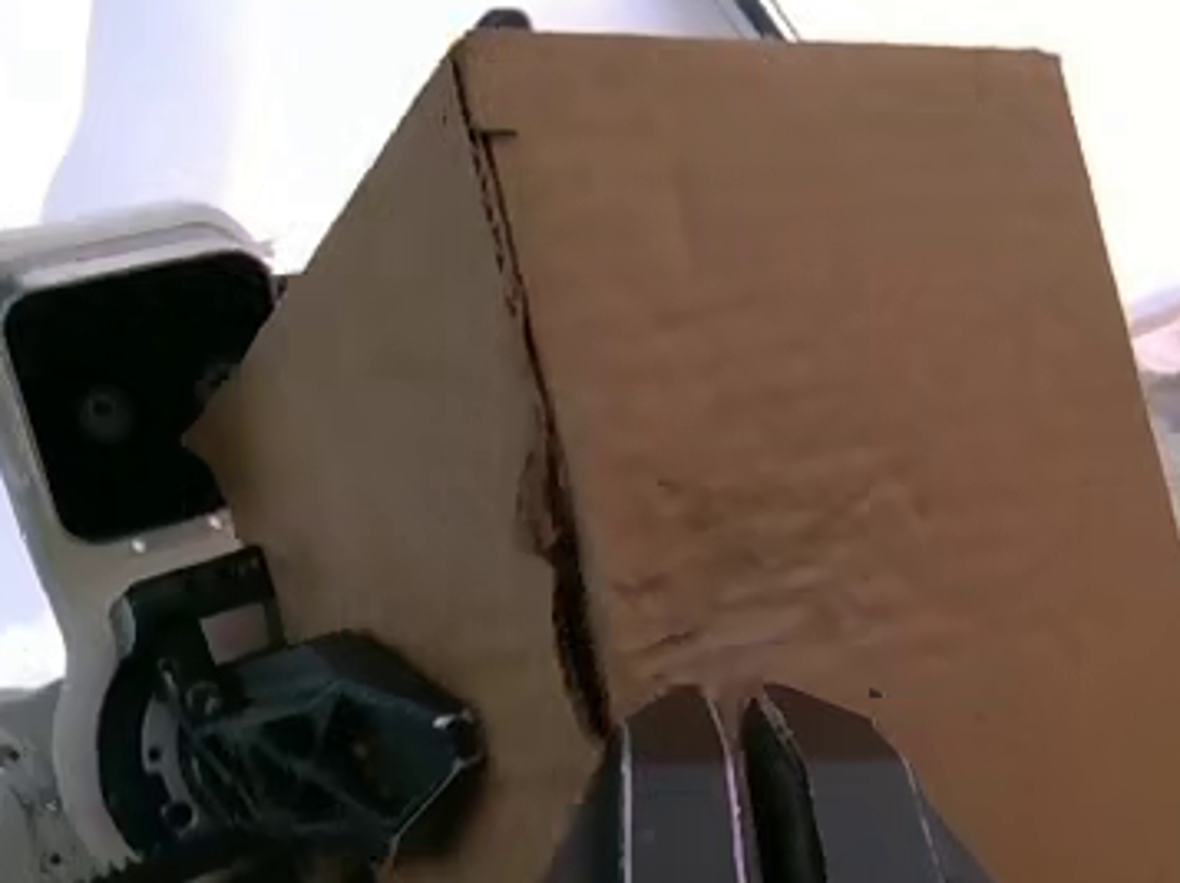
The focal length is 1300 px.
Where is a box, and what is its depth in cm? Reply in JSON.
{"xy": [692, 362], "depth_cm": 11.0}
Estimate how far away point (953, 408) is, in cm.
12.1
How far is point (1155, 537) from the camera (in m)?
0.131
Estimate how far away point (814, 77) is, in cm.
11.9
